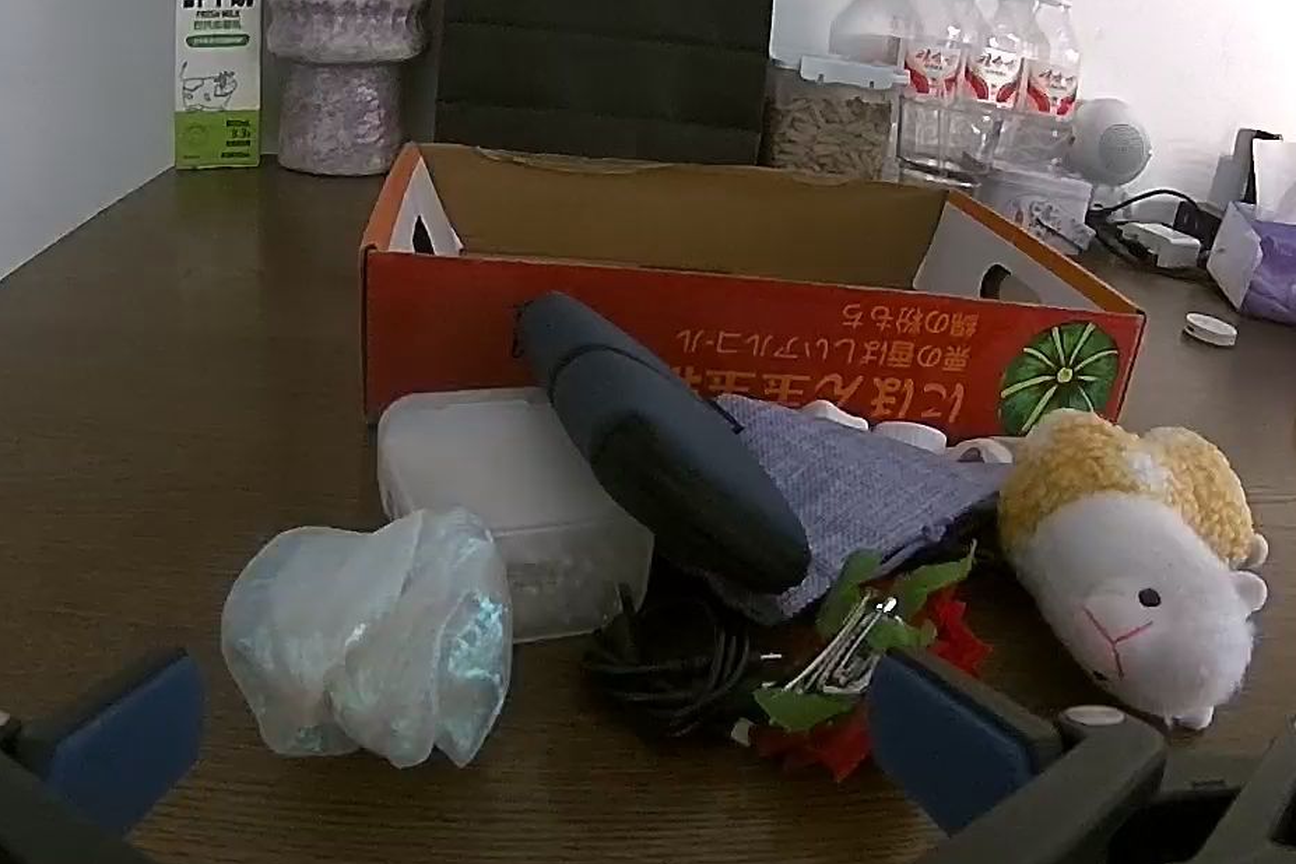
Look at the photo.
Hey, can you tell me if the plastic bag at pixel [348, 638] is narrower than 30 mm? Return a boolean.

False

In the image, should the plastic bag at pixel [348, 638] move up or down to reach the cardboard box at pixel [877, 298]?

Up.

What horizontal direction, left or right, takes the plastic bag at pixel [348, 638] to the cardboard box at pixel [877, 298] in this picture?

Right.

